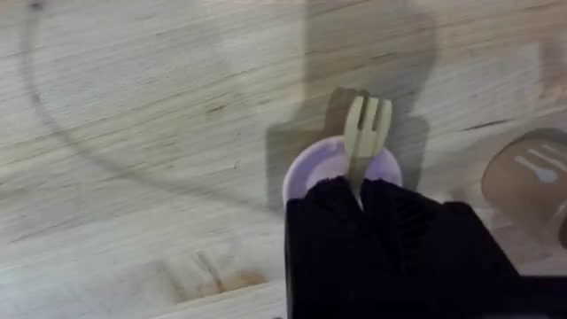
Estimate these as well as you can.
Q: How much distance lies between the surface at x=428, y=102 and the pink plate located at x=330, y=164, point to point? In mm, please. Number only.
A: 73
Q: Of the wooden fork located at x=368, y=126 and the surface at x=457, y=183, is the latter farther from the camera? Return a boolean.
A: true
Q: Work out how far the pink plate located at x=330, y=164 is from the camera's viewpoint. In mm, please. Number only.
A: 212
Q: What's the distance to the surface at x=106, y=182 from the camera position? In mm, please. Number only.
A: 212
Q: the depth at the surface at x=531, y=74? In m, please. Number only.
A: 0.200
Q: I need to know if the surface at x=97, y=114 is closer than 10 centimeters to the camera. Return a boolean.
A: false
